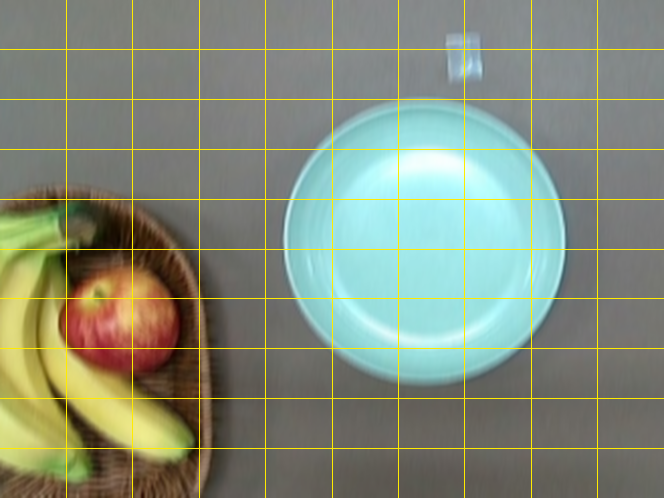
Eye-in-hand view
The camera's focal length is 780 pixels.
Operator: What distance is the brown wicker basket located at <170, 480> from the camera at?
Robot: 599 mm
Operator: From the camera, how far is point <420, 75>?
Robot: 563 mm
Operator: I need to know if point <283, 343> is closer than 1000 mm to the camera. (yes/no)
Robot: yes
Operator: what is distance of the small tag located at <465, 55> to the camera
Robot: 556 mm
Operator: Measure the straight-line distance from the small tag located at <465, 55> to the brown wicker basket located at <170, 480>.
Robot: 383 mm
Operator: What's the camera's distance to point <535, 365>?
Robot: 557 mm
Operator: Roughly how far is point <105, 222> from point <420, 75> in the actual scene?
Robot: 251 mm
